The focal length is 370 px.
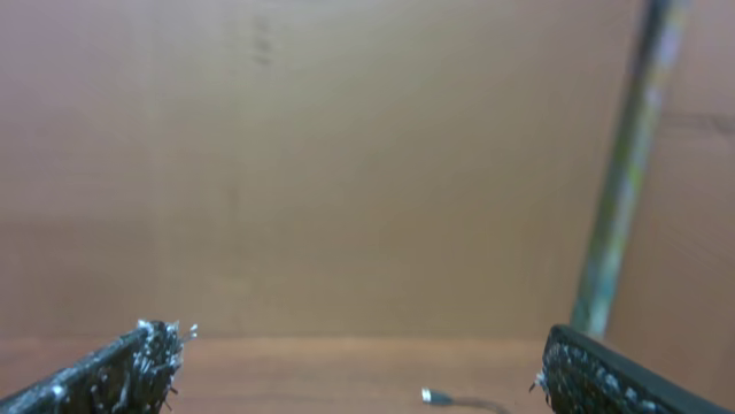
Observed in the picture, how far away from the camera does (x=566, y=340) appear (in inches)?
3.33

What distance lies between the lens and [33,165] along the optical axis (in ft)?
2.198

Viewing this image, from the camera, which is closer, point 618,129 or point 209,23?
point 209,23

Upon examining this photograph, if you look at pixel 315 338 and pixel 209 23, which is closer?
pixel 209 23

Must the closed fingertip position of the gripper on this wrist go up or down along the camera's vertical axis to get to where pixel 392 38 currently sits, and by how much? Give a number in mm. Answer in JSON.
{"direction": "up", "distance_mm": 312}

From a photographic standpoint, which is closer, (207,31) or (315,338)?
(207,31)

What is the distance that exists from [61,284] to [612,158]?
1.074 metres

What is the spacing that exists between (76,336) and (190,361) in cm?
24.5

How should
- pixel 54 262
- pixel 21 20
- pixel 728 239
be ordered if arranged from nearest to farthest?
pixel 728 239 → pixel 21 20 → pixel 54 262

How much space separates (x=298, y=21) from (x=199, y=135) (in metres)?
0.261

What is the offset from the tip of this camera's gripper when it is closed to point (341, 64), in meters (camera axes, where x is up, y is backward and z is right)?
(0.272, -0.535, -0.038)

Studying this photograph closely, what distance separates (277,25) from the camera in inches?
24.17

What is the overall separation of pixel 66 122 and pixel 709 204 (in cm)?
108.8

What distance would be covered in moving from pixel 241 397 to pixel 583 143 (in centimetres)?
73.5

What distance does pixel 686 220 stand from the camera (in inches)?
24.56

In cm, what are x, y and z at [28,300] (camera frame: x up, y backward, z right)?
(-18.9, -73.0, -66.4)

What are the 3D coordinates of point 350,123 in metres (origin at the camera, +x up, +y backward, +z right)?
(0.143, -0.655, -0.023)

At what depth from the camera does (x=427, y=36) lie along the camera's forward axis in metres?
0.618

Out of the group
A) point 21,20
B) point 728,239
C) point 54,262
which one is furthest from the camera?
point 54,262

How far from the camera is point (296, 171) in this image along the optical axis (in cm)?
67.7

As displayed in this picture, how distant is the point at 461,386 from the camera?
0.679 m

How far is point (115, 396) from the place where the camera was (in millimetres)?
70

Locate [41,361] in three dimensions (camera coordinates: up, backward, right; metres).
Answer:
(-0.272, -0.643, -0.561)

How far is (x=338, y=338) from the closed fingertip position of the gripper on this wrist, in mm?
703

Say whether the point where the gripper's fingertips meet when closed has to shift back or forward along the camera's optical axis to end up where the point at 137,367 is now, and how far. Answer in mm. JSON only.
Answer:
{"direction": "back", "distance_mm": 18}

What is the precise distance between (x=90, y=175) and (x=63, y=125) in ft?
0.309

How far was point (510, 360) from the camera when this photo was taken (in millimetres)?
764
